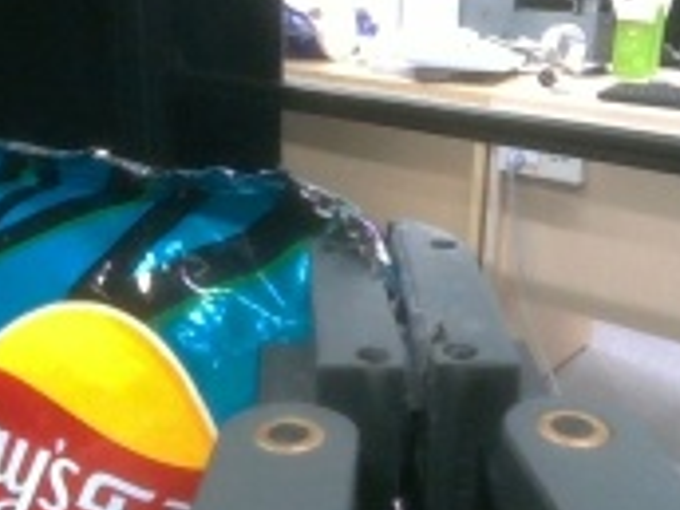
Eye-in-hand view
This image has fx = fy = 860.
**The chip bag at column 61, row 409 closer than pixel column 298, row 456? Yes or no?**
No.

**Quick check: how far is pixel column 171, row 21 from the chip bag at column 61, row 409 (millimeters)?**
Approximately 1384 millimeters.

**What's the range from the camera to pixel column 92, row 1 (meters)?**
Approximately 1.429 meters.

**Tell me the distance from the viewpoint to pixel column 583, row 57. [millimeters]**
Approximately 1862 millimeters.

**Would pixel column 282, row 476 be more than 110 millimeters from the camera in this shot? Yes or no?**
No.

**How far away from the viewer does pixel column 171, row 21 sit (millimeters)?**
Approximately 1427 millimeters.

